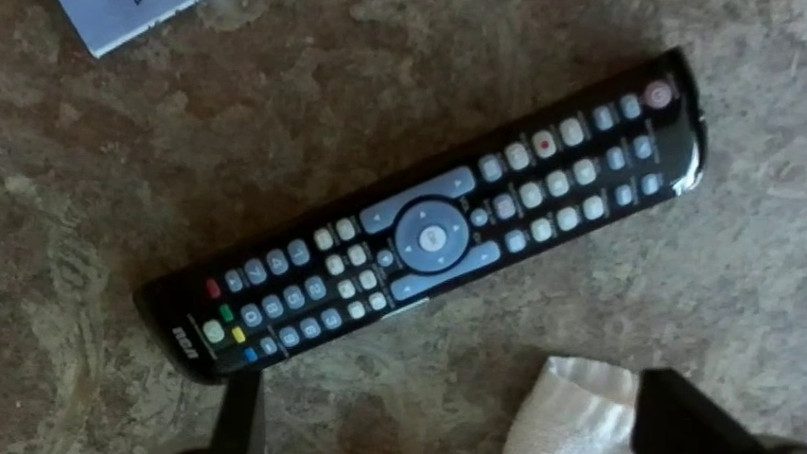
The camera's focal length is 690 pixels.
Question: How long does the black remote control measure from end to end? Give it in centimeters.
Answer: 19.9

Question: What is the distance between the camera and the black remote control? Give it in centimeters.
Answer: 22.9

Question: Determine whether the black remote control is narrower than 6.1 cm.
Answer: Yes.

